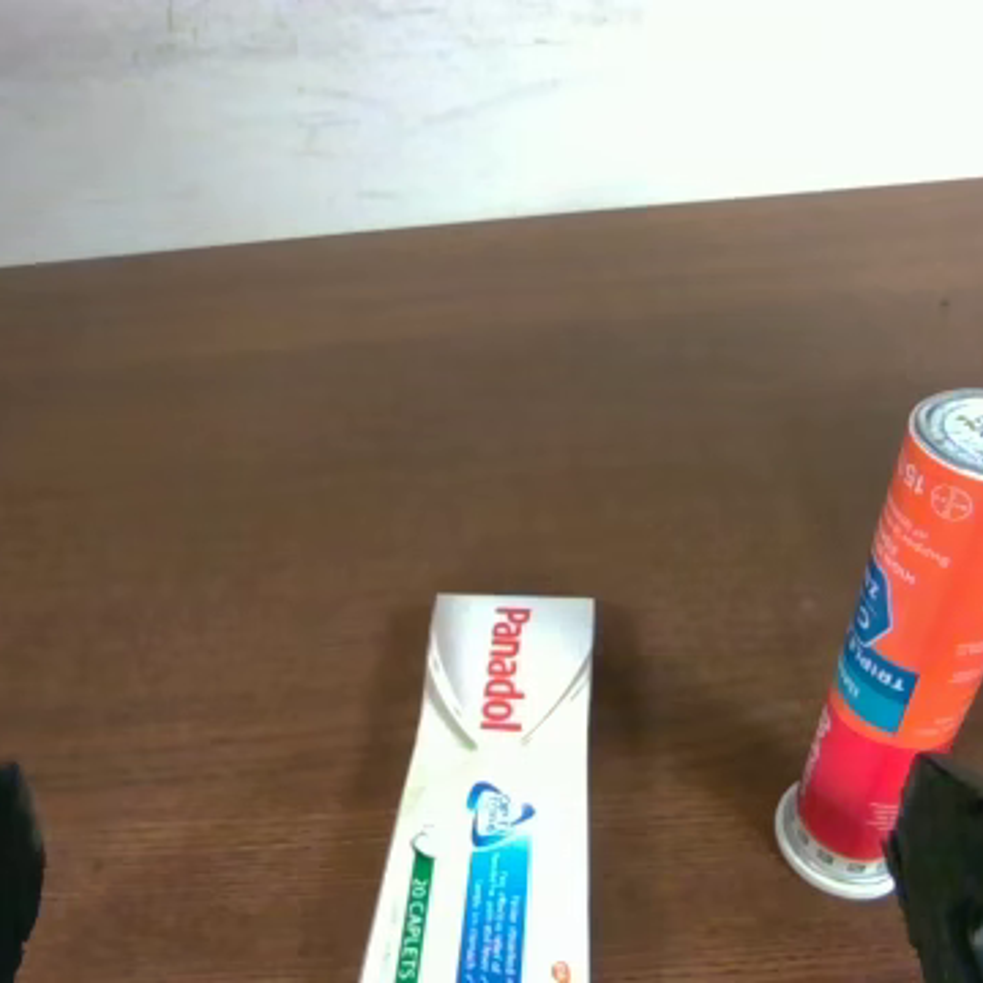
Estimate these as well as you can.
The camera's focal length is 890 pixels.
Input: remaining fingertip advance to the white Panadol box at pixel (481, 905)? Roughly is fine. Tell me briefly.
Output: Something like 3 inches.
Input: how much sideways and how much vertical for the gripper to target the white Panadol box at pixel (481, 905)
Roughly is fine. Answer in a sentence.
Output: Jog 0 inches right and 4 inches down.
